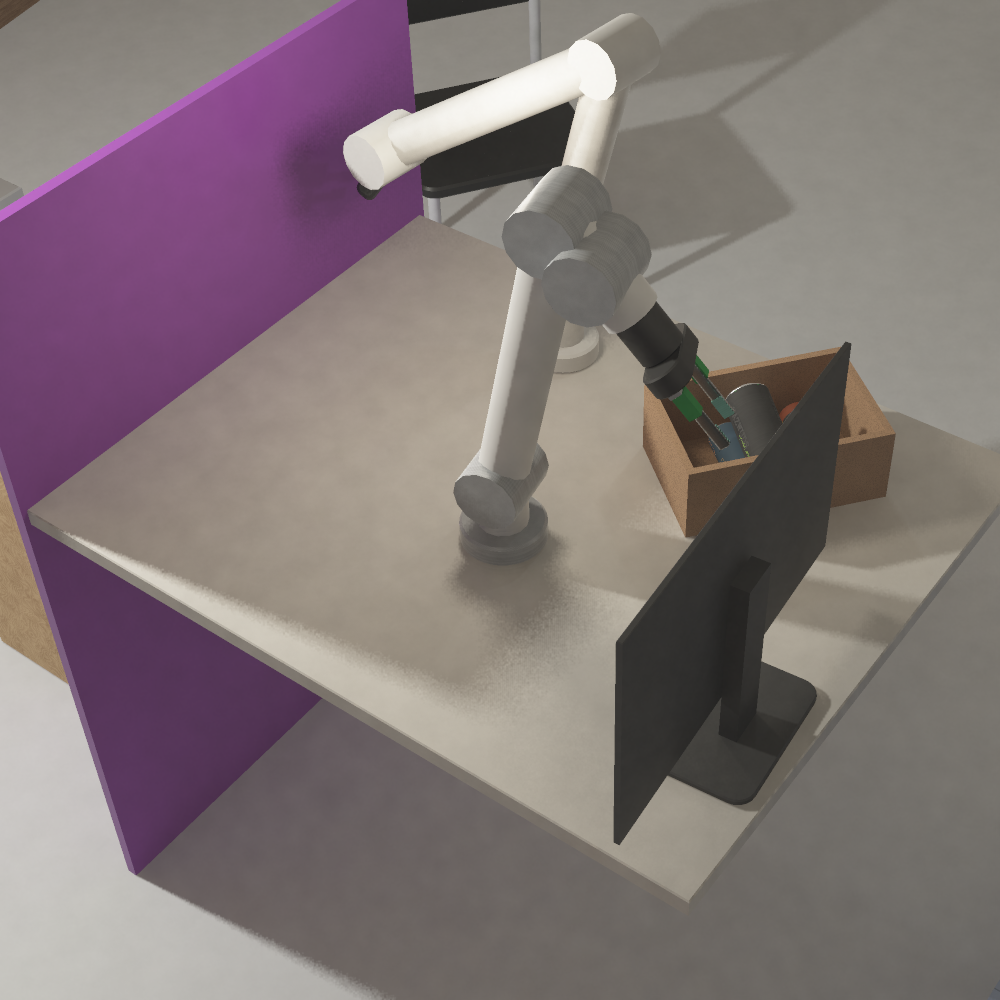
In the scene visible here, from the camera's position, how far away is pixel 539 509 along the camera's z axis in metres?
2.434

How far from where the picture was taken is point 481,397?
266.9cm

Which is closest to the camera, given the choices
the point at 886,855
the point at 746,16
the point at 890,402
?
the point at 886,855

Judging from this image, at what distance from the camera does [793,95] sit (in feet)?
16.420

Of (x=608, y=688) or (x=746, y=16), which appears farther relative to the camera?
(x=746, y=16)

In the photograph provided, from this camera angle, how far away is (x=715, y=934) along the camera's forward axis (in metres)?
3.012

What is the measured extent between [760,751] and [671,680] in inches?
11.16

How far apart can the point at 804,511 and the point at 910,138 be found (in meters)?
2.956

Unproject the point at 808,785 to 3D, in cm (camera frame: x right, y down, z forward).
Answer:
(57.5, 53.2, 323.5)

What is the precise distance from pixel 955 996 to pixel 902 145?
8.653 ft

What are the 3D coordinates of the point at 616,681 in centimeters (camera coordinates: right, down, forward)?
(11.9, 18.6, 177.8)

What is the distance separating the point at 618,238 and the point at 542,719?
0.622 m

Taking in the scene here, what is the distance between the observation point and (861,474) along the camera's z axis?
95.77 inches

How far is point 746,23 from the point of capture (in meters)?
5.319

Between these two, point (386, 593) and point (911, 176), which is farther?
point (911, 176)

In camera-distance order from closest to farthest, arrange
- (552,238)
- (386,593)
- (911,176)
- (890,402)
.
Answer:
(552,238), (386,593), (890,402), (911,176)

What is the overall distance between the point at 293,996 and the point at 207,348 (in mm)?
1115

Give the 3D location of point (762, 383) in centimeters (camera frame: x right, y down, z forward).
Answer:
(38.3, -17.0, 253.1)

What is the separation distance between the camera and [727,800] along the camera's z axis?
209.5 cm

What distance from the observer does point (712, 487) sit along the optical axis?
2.377 meters

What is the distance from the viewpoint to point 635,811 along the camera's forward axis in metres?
1.976

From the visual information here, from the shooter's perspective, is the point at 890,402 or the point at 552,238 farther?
the point at 890,402

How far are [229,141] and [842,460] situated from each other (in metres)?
1.005
